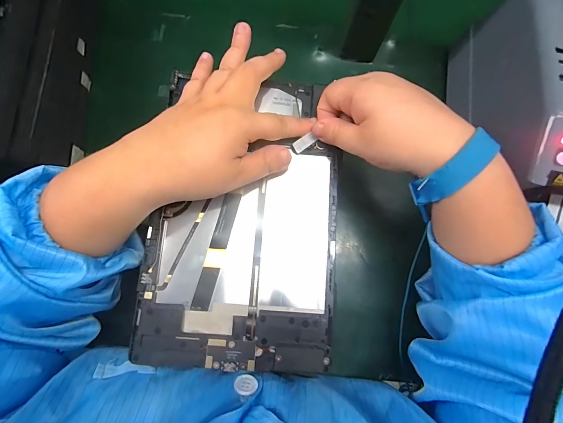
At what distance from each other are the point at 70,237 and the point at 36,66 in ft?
0.526

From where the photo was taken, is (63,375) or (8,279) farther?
(63,375)

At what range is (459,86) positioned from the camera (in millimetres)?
325

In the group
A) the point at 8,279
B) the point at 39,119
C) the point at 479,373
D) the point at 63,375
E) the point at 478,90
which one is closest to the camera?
the point at 8,279

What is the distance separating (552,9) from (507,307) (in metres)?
0.229

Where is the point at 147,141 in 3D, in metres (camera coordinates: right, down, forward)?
(-0.088, -0.046, 0.199)

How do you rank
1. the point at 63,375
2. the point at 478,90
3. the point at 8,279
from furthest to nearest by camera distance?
the point at 478,90, the point at 63,375, the point at 8,279

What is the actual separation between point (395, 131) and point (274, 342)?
0.171 m

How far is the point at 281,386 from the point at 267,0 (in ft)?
1.859

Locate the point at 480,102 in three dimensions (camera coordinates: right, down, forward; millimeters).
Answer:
(189, -103, 288)

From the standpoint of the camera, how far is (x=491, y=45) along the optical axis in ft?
0.934

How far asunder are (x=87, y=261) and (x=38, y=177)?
6.8 centimetres

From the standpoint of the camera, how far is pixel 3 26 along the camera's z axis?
22.0cm

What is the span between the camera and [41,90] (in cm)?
25.7

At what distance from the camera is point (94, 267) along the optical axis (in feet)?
0.657

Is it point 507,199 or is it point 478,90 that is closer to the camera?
point 507,199

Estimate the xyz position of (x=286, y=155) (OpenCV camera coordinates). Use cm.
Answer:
(0.4, -4.3, 23.3)

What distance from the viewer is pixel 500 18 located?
279mm

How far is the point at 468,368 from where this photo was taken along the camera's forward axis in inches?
9.44

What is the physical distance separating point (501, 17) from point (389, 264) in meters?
0.252

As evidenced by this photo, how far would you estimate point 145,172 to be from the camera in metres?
0.192

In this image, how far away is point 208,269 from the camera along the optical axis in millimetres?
236

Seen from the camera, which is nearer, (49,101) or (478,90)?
(49,101)
